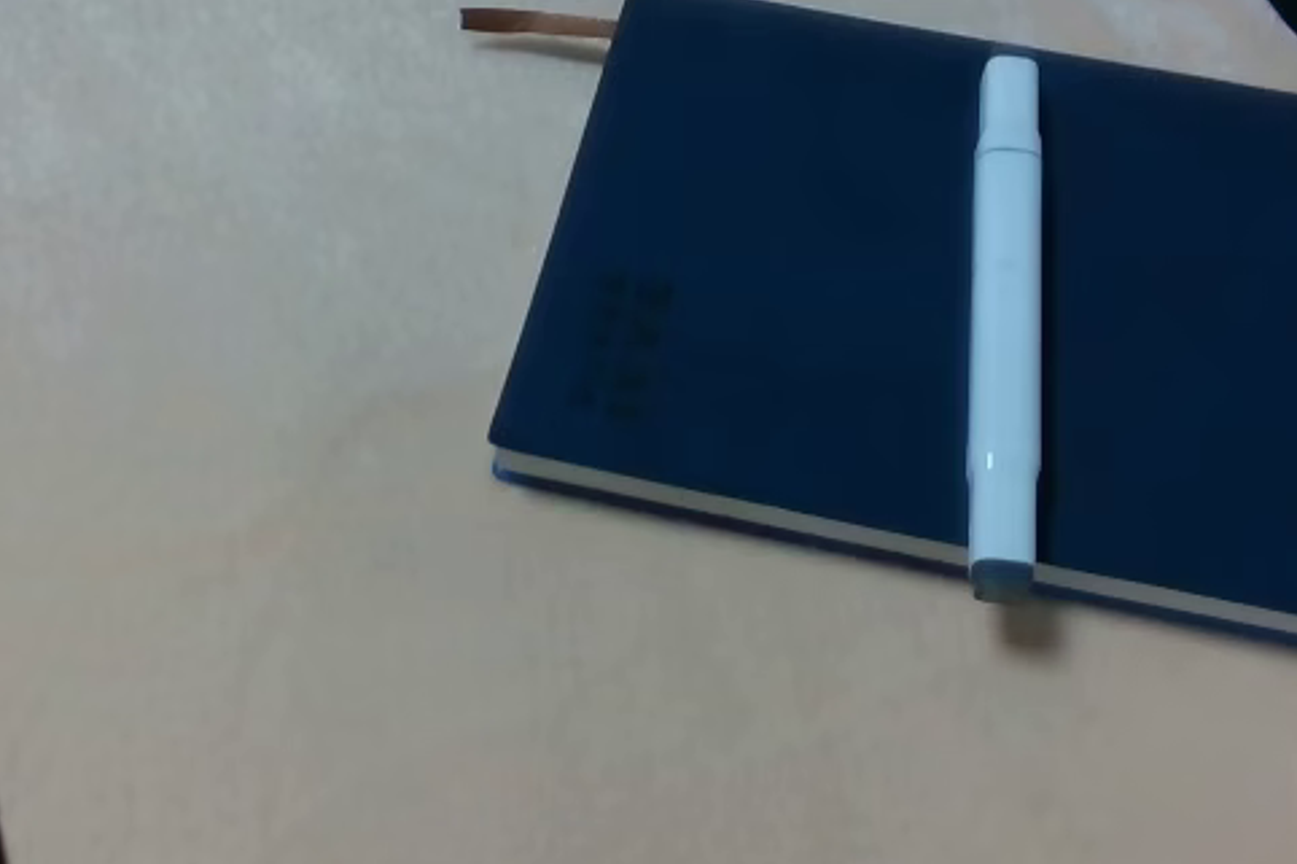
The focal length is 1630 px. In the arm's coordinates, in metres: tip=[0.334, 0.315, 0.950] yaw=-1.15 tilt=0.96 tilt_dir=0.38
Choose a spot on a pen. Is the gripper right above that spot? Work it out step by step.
Pen: at (1002, 316)
Going straight down, the gripper lands: below the image
Gap right in the image ~ 0.099 m
Gap up in the image ~ 0.174 m
Image right, in the arm's axes = (cos(yaw), sin(yaw)) = (cos(-1.15), sin(-1.15)) = (0.408, -0.913)
Image up, in the arm's axes = (-sin(yaw), cos(yaw)) = (0.913, 0.408)
Move = gap right * image right + gap up * image up = 0.099 * (0.408, -0.913) + 0.174 * (0.913, 0.408) = (0.199, -0.019) m
New position = tip + move = (0.334, 0.315) + (0.199, -0.019) = (0.533, 0.296) m
Length of the move = sqrt(0.199**2 + (-0.019)**2) = 0.200 m
Lined up (within 0.02 m)? 0.200 >= 0.02, so no
